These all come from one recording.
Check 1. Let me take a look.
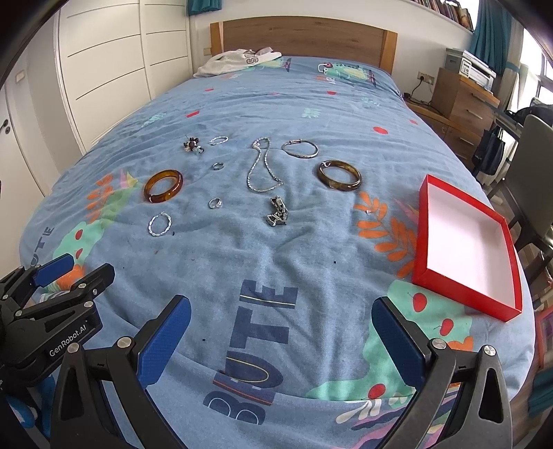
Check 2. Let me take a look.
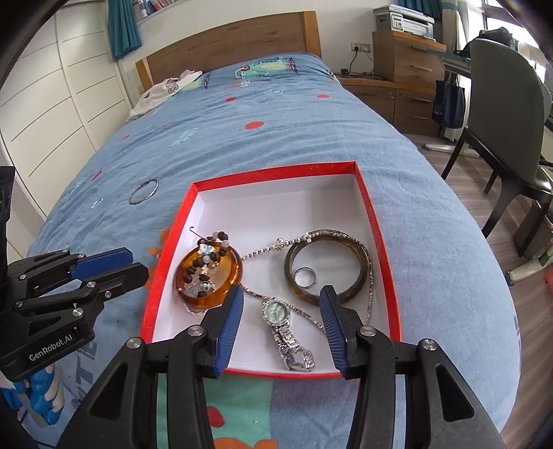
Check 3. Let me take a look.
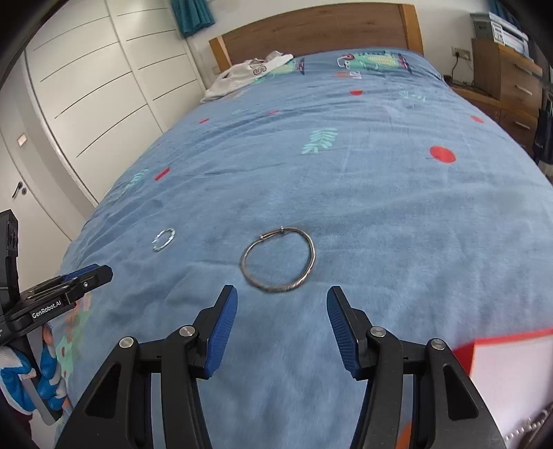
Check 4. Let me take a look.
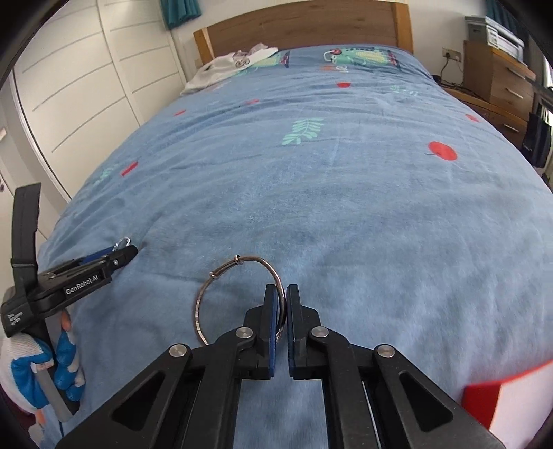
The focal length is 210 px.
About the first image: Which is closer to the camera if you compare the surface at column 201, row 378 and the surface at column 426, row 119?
The surface at column 201, row 378
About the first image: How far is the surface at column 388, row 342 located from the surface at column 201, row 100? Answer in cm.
Around 84.5 cm
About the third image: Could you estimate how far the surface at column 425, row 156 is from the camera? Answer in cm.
Around 23.6 cm
